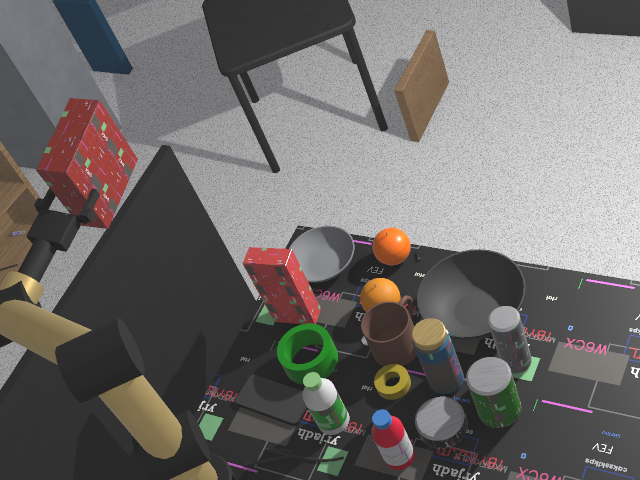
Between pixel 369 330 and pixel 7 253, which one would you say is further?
pixel 7 253

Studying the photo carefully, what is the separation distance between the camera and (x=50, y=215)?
6.810 feet

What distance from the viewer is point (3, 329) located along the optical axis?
6.292ft

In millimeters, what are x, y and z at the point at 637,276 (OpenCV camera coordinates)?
(857, 99, 3072)

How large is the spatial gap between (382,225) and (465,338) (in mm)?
1498

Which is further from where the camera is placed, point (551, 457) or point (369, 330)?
point (369, 330)

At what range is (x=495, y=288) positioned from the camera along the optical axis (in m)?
2.088

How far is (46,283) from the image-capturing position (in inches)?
147.02

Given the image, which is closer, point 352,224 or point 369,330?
point 369,330

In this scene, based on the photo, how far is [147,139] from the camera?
4.060m

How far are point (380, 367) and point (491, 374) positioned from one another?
27.0cm

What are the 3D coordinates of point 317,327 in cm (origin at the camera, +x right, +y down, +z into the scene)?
(-0.5, 16.1, 209.8)

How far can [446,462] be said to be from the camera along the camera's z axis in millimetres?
1895

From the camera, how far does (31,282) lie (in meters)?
1.998

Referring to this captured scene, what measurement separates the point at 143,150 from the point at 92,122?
6.453 feet

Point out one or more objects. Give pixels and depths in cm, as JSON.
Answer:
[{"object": "can", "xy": [494, 392], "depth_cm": 182.8}, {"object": "mug", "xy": [389, 327], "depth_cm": 209.7}]

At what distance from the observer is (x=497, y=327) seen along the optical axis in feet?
6.150

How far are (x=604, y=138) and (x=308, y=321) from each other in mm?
1607
